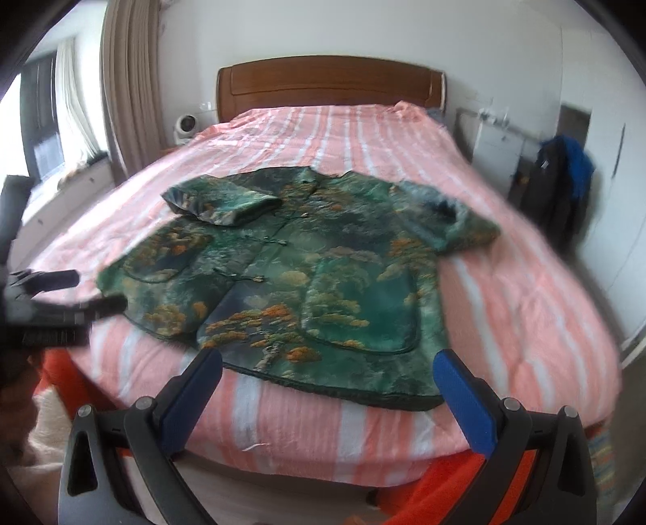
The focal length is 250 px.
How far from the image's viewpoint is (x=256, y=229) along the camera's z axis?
486 millimetres

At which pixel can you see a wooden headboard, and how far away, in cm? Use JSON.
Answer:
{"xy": [327, 83], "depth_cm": 145.6}

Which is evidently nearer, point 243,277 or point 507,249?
point 243,277

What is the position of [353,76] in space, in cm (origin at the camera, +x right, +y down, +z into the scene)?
(19.6, -150.7, 139.8)

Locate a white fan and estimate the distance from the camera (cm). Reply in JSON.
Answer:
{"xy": [187, 126], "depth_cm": 165.9}

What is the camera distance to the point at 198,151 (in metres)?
0.980

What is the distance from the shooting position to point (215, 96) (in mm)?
1530

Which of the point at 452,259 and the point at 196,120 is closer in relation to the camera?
the point at 452,259

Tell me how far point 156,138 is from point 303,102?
5.109ft

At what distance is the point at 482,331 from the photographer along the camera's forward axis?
1.054ft

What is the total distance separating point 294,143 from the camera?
3.461 ft

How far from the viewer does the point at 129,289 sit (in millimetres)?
341

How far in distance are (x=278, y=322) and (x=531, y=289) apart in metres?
0.479

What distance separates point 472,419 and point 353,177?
0.699m

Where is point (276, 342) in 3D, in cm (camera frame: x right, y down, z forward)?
(-6.0, 7.6, 27.9)

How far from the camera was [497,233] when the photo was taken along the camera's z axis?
0.465 metres

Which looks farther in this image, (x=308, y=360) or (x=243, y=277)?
(x=243, y=277)

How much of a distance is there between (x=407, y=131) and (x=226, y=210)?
54.78 inches

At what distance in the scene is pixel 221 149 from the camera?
1013 mm
